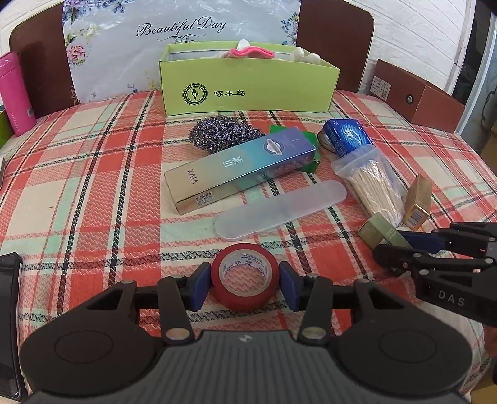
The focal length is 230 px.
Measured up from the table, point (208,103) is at 0.016 metres.
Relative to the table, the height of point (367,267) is 0.000 metres.
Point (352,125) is 0.043 metres above the table.
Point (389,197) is 0.017 metres above the table.
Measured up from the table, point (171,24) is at 0.133 metres.
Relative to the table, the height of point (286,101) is 0.018 metres.
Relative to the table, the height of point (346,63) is 0.074 metres.
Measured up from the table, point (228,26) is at 0.124 metres.
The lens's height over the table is 0.163 metres.
